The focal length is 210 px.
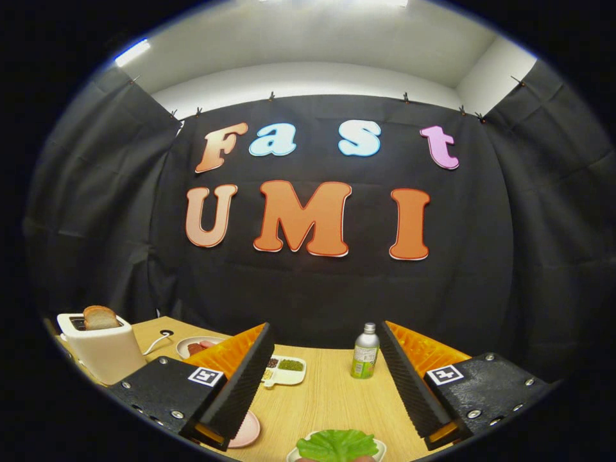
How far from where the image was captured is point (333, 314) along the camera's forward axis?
2.469 feet

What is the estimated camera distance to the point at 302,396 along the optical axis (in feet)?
1.091

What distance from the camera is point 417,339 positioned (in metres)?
0.097

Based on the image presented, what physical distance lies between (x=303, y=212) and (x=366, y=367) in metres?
0.680

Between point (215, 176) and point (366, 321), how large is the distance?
1069 mm

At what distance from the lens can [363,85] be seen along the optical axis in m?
1.223

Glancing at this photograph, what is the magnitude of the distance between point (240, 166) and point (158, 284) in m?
0.898

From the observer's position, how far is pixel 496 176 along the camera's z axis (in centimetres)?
74.5

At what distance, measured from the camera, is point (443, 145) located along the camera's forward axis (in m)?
0.861

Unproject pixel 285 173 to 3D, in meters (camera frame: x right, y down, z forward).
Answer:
(-0.109, -0.303, 0.937)

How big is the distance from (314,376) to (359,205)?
0.721 m

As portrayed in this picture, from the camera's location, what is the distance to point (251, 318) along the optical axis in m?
0.817

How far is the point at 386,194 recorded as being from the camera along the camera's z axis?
826mm

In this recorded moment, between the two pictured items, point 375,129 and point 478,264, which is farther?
point 375,129

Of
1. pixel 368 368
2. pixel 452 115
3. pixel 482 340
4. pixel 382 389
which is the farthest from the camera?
pixel 452 115

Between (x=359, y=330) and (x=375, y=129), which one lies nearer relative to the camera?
(x=359, y=330)

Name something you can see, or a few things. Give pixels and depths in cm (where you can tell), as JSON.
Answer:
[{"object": "divided white condiment dish", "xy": [285, 368], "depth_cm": 45.3}, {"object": "white tray", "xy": [381, 448]}, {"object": "white plate", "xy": [183, 348], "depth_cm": 47.8}, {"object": "white toaster", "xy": [105, 349]}, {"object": "small bottle", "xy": [364, 351], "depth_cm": 41.2}, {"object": "pink plate", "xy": [248, 430]}]

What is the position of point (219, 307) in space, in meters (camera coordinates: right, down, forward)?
(-0.426, 0.403, 0.869)
